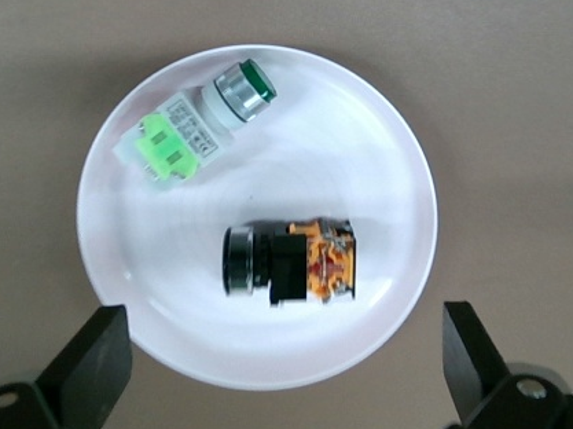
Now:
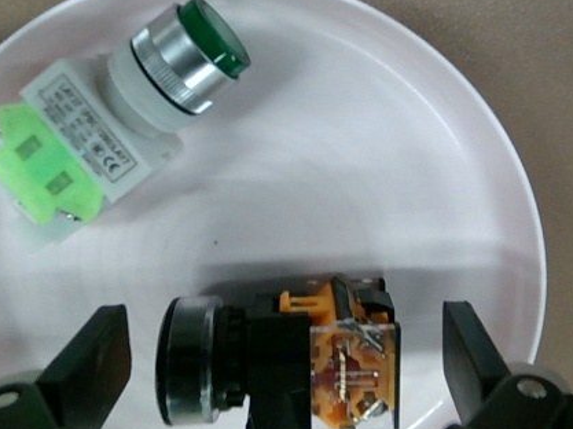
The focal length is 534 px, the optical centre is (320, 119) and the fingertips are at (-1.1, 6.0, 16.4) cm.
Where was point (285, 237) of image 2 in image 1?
[292, 193]
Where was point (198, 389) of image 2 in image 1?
[245, 274]
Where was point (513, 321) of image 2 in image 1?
[420, 243]
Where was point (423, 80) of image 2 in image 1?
[372, 106]
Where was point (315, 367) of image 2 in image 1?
[309, 262]
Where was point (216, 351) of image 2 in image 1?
[254, 254]
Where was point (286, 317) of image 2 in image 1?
[293, 235]
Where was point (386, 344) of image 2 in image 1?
[348, 249]
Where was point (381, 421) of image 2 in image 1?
[345, 294]
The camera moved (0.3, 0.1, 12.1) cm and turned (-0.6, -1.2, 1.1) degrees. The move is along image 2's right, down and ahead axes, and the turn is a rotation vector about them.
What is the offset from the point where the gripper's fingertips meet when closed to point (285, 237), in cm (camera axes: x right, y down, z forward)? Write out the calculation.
In image 1: (292, 193)
Lens distortion: small
Corrected for the turn = (292, 193) rotated by (0.6, 1.2, -1.1) degrees = (305, 188)
Parallax in y = 188 - 237 = -49 px
Pixels from centre = 188 - 119 = 69 px
Depth = (focal length * move down - pixels from centre * move ahead) / parallax = (534 * 0.1 - 69 * 12.1) / (-49) = (53.4 - 834.9) / (-49) = -781.5 / (-49) = 15.9 cm
Right of the camera = (x - centre x) * depth / focal length = (285 - 320) * 15.9 / 534 = -1.0 cm
Down from the camera = (y - centre y) * depth / focal length = (237 - 119) * 15.9 / 534 = 3.5 cm
From the fingertips = (right, down, depth) - fingertips = (-1.0, 3.5, 15.9) - (-1.1, 6.0, 16.4) = (0.1, -2.5, -0.5) cm
Between the fingers? no
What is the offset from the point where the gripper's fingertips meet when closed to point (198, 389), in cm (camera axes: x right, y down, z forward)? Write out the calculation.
In image 1: (245, 274)
Lens distortion: small
Corrected for the turn = (245, 274) rotated by (0.6, 1.2, -1.1) degrees = (259, 269)
Parallax in y = 269 - 389 = -120 px
Pixels from centre = 269 - 119 = 150 px
Depth = (focal length * move down - pixels from centre * move ahead) / parallax = (534 * 0.1 - 150 * 12.1) / (-120) = (53.4 - 1815) / (-120) = -1761.6 / (-120) = 14.7 cm
Right of the camera = (x - centre x) * depth / focal length = (198 - 320) * 14.7 / 534 = -3.4 cm
Down from the camera = (y - centre y) * depth / focal length = (389 - 119) * 14.7 / 534 = 7.4 cm
From the fingertips = (right, down, depth) - fingertips = (-3.4, 7.4, 14.7) - (-1.1, 6.0, 16.4) = (-2.3, 1.4, -1.7) cm
Between the fingers? maybe
